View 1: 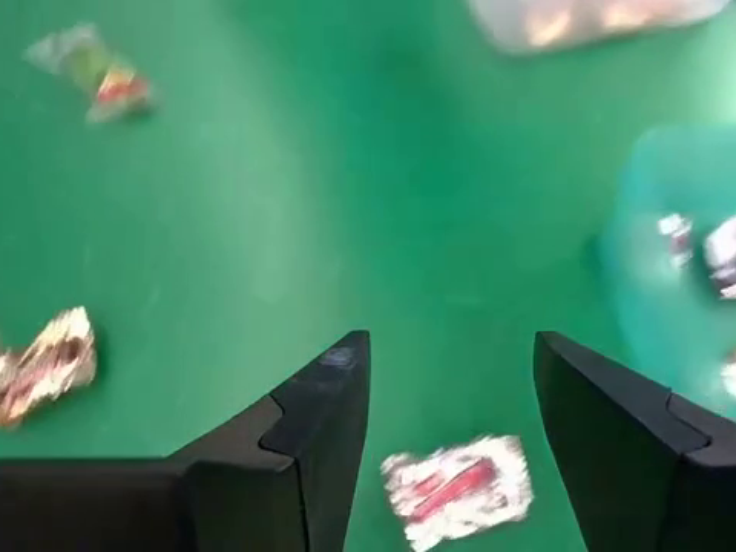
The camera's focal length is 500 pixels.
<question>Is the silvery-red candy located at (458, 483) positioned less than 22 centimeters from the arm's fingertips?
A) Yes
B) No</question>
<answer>A</answer>
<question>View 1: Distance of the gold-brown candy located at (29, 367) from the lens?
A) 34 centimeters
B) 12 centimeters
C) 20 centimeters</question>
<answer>C</answer>
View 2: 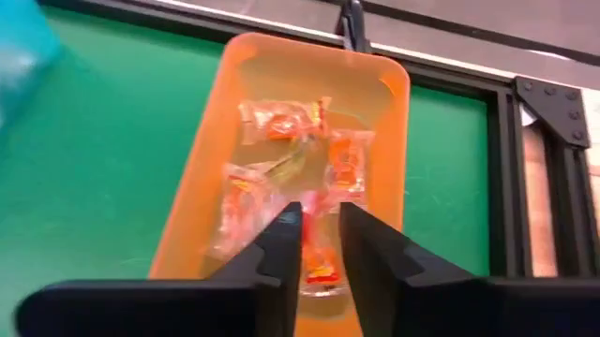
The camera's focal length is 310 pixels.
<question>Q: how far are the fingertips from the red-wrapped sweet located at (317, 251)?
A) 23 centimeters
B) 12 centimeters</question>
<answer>B</answer>
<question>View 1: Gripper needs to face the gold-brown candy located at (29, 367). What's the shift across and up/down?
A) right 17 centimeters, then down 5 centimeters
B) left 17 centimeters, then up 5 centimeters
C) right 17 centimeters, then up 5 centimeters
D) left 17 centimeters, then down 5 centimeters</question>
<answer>D</answer>
